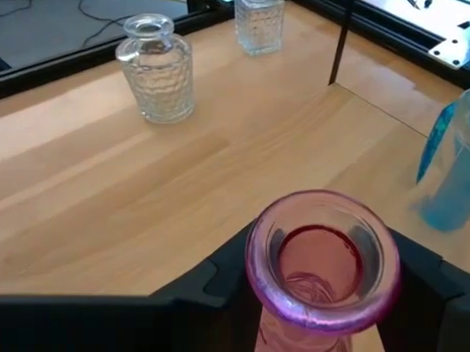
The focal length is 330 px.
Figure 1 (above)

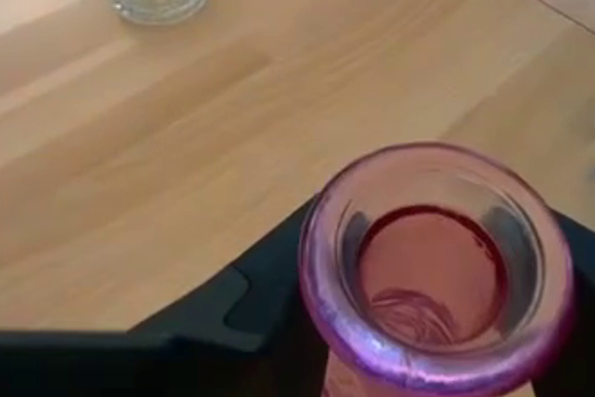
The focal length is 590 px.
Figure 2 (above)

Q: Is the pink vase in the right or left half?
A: Right
